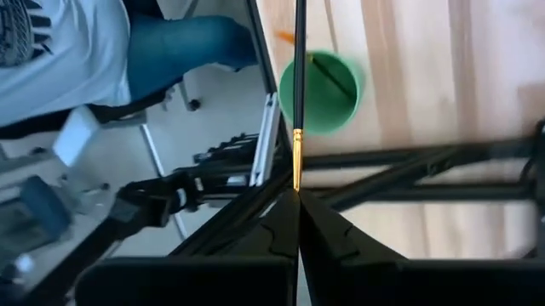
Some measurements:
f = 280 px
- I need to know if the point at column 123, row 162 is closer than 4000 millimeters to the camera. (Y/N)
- Y
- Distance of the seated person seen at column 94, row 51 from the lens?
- Roughly 718 millimeters.
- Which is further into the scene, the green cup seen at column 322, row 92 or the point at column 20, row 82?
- Looks like the point at column 20, row 82.
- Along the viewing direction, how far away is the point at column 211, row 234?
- Depth: 281 millimeters.
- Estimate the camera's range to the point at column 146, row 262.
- 35 millimeters, roughly.
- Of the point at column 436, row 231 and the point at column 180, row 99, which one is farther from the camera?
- The point at column 180, row 99 is further.
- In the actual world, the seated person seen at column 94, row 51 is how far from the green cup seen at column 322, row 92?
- About 696 millimeters apart.
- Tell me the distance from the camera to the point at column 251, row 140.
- About 609 millimeters from the camera.
